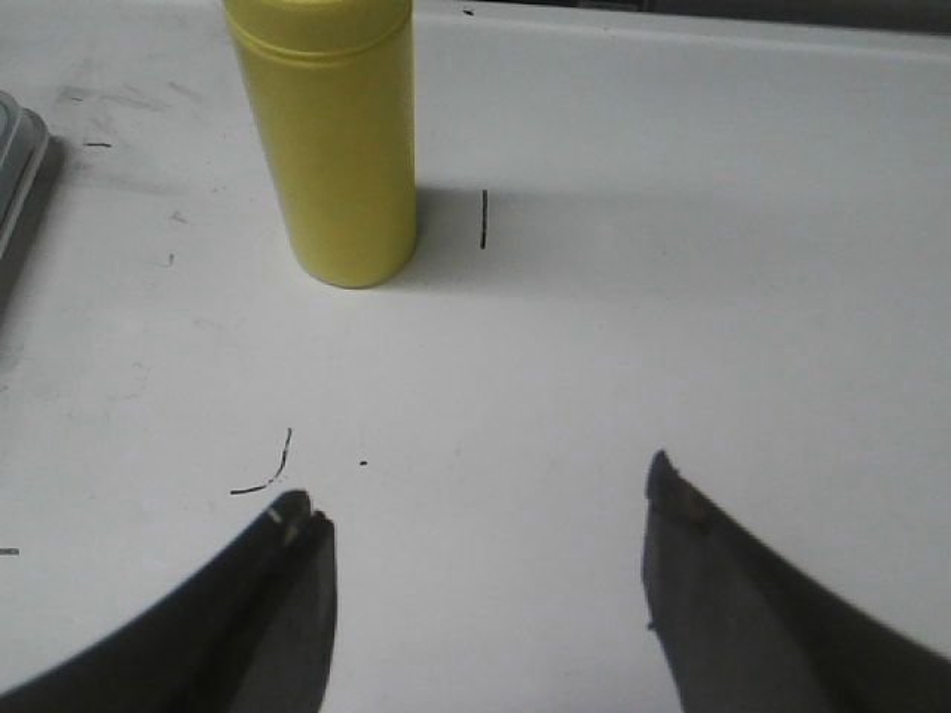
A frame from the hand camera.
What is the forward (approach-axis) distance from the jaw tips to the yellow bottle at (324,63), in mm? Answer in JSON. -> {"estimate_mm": 152}
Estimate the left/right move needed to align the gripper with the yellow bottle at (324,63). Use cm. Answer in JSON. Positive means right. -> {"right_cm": -5.1}
